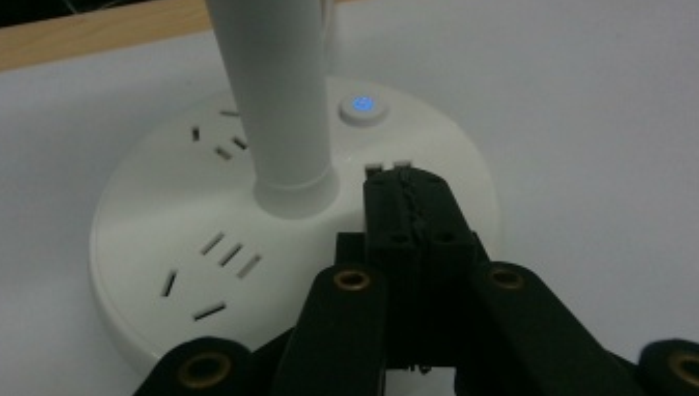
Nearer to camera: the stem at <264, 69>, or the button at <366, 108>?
The stem
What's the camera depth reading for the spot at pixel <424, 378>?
About 11.3 cm
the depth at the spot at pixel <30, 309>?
About 13.6 cm
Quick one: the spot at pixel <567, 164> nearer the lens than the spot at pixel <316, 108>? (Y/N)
N
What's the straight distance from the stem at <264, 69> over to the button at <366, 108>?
About 6.1 cm
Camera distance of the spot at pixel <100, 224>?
About 12.1 cm
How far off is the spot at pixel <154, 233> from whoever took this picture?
About 11.9 cm
